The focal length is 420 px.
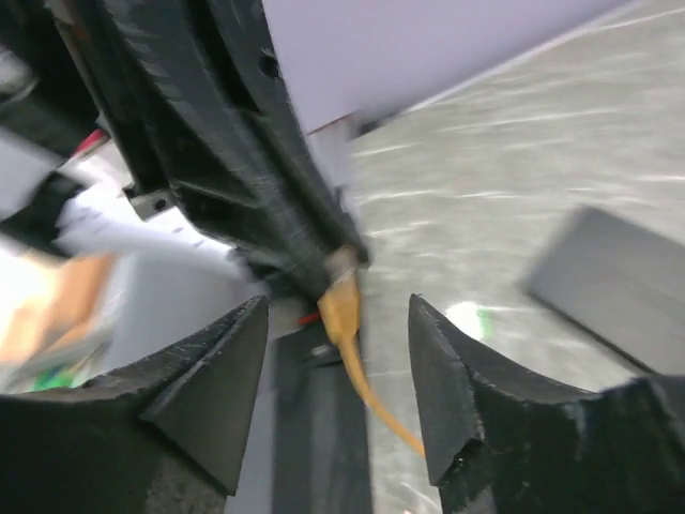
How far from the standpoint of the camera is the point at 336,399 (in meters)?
0.459

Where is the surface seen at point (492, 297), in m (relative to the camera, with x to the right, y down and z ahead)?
(0.143, 0.043, 0.422)

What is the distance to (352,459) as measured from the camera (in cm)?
42.0

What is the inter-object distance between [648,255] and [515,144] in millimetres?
201

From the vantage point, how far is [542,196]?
0.441 m

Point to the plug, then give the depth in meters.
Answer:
(340, 302), 0.167 meters

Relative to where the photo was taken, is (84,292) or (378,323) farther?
(84,292)

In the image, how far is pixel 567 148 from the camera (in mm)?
450

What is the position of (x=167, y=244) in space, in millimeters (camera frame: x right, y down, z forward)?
(-179, -10, 411)

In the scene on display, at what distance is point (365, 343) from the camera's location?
18.71 inches

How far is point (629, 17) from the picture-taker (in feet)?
1.579

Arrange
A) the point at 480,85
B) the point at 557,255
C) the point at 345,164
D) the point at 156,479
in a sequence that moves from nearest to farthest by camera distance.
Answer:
1. the point at 156,479
2. the point at 557,255
3. the point at 480,85
4. the point at 345,164

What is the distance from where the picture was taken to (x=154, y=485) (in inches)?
2.77

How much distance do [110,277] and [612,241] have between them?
0.858 meters

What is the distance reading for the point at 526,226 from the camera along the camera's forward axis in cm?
43.6

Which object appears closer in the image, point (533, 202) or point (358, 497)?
point (358, 497)

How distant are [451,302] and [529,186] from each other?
5.98 inches
